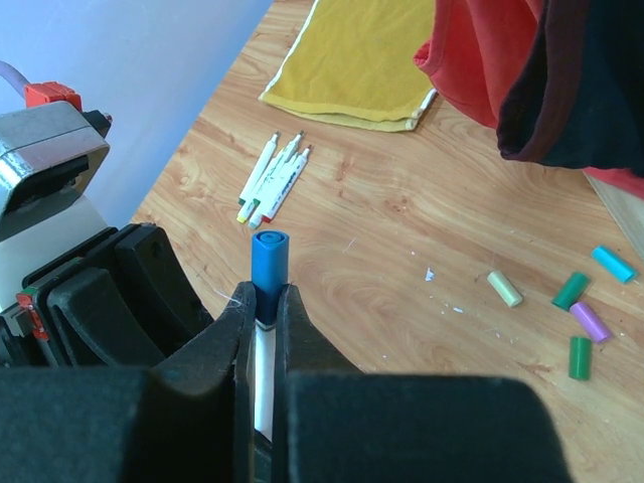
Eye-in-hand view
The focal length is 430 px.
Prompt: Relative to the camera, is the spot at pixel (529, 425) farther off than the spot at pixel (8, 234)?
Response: no

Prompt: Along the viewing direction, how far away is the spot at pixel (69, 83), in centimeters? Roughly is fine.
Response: 57cm

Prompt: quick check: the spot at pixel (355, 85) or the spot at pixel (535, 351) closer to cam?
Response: the spot at pixel (535, 351)

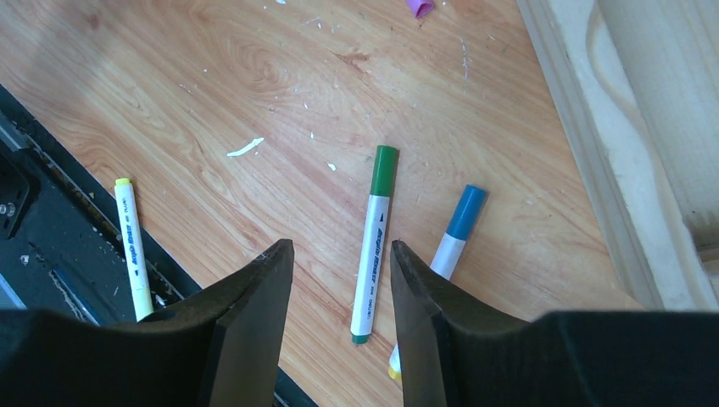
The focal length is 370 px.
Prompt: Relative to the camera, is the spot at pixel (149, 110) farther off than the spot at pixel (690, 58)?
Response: yes

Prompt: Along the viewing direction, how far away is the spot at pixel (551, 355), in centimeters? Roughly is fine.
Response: 3cm

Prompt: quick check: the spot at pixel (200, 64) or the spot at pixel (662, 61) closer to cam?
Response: the spot at pixel (662, 61)

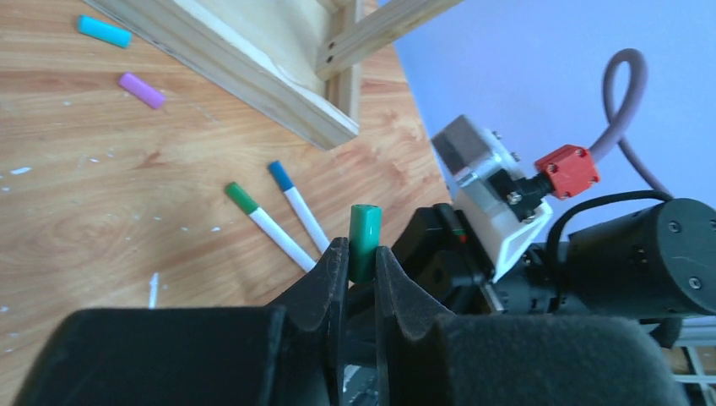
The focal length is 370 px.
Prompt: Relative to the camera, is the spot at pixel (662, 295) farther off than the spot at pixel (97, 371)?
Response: yes

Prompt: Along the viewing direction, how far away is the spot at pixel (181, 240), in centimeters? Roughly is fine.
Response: 27cm

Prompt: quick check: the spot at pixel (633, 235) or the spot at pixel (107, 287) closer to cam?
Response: the spot at pixel (633, 235)

